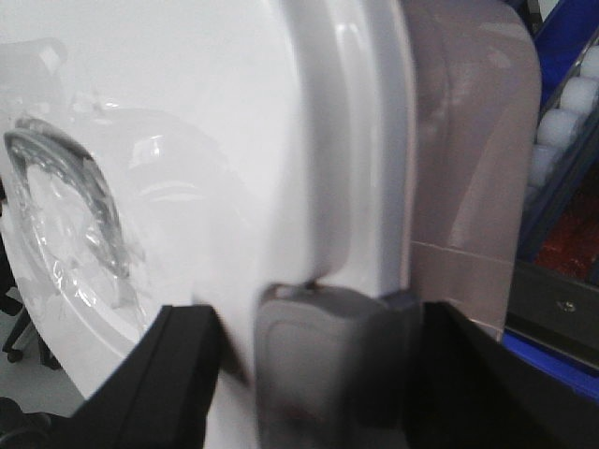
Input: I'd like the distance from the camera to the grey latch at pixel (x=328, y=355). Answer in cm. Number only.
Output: 7.9
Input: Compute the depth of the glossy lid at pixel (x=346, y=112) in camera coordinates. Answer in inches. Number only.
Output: 3.0
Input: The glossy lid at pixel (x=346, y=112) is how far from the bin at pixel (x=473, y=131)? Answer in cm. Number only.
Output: 5.0
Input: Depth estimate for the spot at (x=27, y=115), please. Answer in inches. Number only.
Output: 6.8
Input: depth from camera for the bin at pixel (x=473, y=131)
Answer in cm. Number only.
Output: 11.3
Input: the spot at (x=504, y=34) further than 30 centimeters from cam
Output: no
